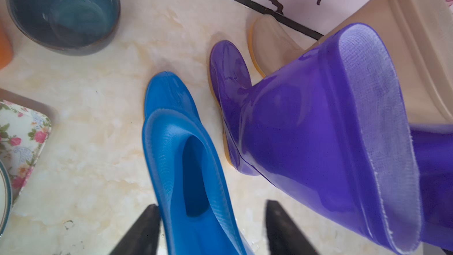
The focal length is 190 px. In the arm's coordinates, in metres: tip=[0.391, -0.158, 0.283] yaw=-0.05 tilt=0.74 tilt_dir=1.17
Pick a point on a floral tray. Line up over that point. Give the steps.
Floral tray: pixel (10, 127)
Spot straight below the gripper: (164, 169)
Error right in the image ≈ -0.230 m
Error up in the image ≈ 0.063 m
Image right, in the arm's axes = (cos(yaw), sin(yaw)) = (cos(-0.05), sin(-0.05)) = (0.999, -0.050)
Image up, in the arm's axes = (-sin(yaw), cos(yaw)) = (0.050, 0.999)
Move = error right × image right + error up × image up = -0.230 × (0.999, -0.050) + 0.063 × (0.050, 0.999) = (-0.227, 0.074) m
Goal = tip + move = (0.391, -0.158) + (-0.227, 0.074) = (0.164, -0.084) m
Distance to move = √((-0.227)² + 0.074²) = 0.239 m
Lined up already (within 0.02 m)? 0.239 ≥ 0.02, so no
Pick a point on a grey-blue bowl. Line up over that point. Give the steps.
Grey-blue bowl: pixel (64, 6)
Spot straight below the gripper: (164, 169)
Error right in the image ≈ -0.178 m
Error up in the image ≈ 0.251 m
Image right, in the arm's axes = (cos(yaw), sin(yaw)) = (cos(-0.05), sin(-0.05)) = (0.999, -0.050)
Image up, in the arm's axes = (-sin(yaw), cos(yaw)) = (0.050, 0.999)
Move = error right × image right + error up × image up = -0.178 × (0.999, -0.050) + 0.251 × (0.050, 0.999) = (-0.165, 0.260) m
Goal = tip + move = (0.391, -0.158) + (-0.165, 0.260) = (0.226, 0.102) m
Distance to move = √((-0.165)² + 0.260²) = 0.308 m
Lined up already (within 0.02 m)? 0.308 ≥ 0.02, so no
